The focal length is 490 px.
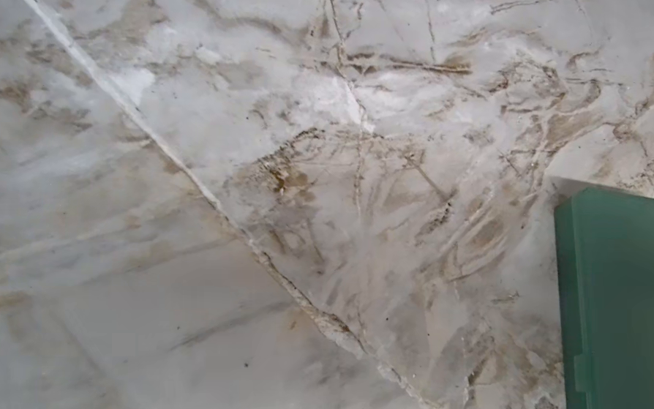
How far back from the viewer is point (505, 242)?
0.269 metres

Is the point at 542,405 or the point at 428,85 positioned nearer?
the point at 542,405

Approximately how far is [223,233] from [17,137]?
0.301ft

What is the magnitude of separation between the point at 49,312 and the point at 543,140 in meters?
0.273

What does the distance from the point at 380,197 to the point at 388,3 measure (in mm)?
113

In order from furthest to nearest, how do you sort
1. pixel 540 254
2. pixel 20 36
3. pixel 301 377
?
pixel 540 254 > pixel 20 36 > pixel 301 377

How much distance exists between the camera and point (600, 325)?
0.774ft

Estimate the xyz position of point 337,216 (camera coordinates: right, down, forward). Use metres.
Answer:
(0.007, 0.007, 0.253)

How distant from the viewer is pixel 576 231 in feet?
0.835

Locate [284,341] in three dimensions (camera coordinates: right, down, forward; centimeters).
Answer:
(-1.9, 6.1, 22.8)

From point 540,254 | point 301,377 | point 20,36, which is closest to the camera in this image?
point 301,377

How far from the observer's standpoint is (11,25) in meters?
0.249

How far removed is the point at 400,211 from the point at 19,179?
0.563ft

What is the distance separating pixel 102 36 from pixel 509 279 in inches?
9.18

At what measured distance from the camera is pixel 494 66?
0.305 metres

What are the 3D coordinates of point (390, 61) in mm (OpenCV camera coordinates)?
(38, -74, 289)

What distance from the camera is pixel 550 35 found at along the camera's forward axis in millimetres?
324

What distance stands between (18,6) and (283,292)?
0.551 ft

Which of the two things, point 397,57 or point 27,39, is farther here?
point 397,57

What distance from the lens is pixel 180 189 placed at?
0.791 ft

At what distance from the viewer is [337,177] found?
0.260m

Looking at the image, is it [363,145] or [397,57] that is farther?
[397,57]

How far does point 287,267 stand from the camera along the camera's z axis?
240 millimetres
